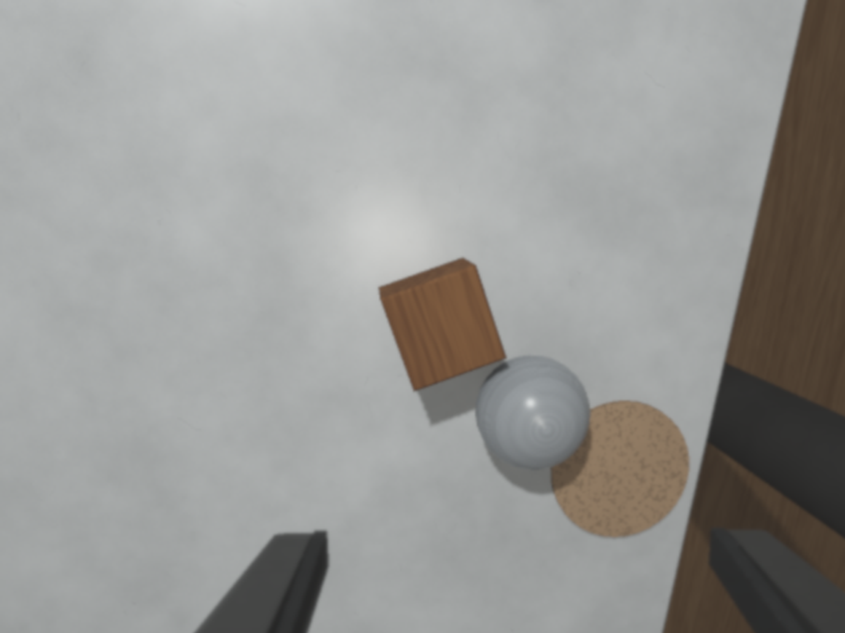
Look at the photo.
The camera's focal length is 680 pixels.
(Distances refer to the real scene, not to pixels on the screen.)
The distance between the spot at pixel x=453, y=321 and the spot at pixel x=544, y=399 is 6.1 cm.
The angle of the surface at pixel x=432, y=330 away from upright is 90°.
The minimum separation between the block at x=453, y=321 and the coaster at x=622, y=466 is 7.4 cm.
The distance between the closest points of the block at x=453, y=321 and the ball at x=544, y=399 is 0.8 cm.
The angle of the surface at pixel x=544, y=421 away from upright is 81°.
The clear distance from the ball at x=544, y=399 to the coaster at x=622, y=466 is 1.4 cm.
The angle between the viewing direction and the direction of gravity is 11°.
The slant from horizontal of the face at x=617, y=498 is 0°.
